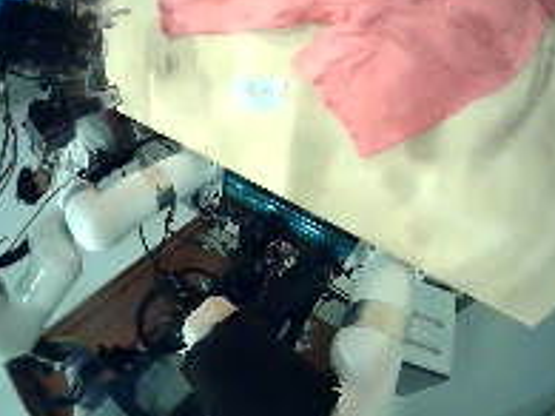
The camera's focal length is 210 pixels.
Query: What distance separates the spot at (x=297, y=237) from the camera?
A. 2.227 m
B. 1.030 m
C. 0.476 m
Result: C. 0.476 m
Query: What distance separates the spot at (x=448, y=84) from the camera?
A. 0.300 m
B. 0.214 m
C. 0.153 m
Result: C. 0.153 m
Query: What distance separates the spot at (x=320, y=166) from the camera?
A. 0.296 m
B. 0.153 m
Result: A. 0.296 m
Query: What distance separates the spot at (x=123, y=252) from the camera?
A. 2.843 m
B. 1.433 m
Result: B. 1.433 m
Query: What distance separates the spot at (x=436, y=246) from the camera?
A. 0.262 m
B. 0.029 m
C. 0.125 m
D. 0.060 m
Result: A. 0.262 m
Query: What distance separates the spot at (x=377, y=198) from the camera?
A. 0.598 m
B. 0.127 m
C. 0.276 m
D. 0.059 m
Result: C. 0.276 m
